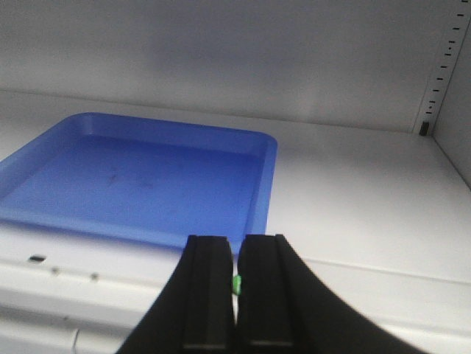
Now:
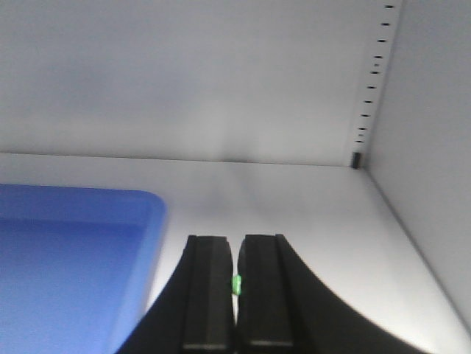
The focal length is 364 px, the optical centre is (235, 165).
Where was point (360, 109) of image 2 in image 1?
[432, 85]
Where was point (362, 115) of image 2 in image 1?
[433, 90]
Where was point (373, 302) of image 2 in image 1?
[434, 217]
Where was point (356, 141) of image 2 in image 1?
[426, 113]
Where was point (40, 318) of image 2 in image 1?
[203, 198]
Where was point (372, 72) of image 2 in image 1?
[445, 55]
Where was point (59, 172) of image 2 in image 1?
[188, 121]
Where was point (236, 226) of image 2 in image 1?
[326, 164]
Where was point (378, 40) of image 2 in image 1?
[452, 28]
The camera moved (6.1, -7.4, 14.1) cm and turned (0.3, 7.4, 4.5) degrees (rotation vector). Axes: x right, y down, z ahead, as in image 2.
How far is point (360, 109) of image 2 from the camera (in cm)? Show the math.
Match in image 1: (432, 85)
Lens distortion: small
With the camera's turn undone = (432, 85) rotated by (-0.3, -7.4, -4.5) degrees = (369, 79)
Shift in y = 79 - 109 = -30 px
Pixels from centre = 79 - 165 = -86 px
Depth = (focal length * move down - pixels from centre * move ahead) / shift = (364 * (-7.4) - (-86) * 14.1) / (-30) = (-2693.6 - (-1212.6)) / (-30) = -1481 / (-30) = 49.4 cm
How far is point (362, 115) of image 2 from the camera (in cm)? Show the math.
Match in image 1: (433, 90)
Lens distortion: small
With the camera's turn undone = (433, 90) rotated by (-0.3, -7.4, -4.5) degrees = (370, 84)
Shift in y = 84 - 115 = -31 px
Pixels from centre = 84 - 165 = -81 px
Depth = (focal length * move down - pixels from centre * move ahead) / shift = (364 * (-7.4) - (-81) * 14.1) / (-31) = (-2693.6 - (-1142.1)) / (-31) = -1551.5 / (-31) = 50.0 cm
